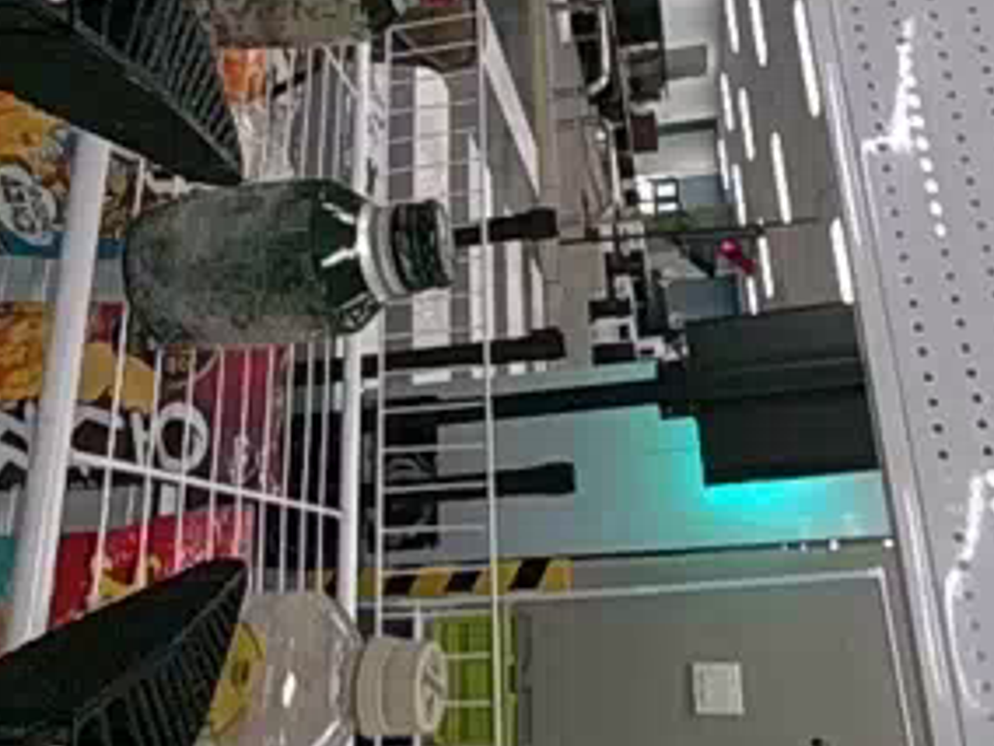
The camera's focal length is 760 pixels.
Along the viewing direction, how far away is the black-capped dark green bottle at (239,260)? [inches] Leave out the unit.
11.7
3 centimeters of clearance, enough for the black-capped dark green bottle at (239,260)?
no
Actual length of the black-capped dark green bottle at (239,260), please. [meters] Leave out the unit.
0.135
